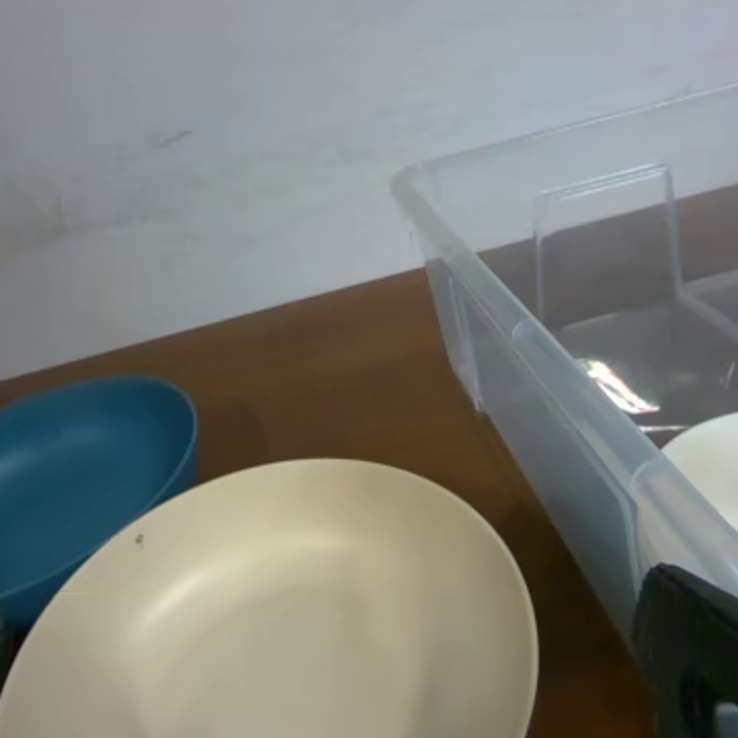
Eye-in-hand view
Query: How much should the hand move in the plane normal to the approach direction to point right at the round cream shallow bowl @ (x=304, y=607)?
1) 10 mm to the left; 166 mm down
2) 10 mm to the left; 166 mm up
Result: 1) 10 mm to the left; 166 mm down
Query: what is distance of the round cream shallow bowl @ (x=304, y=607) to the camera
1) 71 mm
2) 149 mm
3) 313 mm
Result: 3) 313 mm
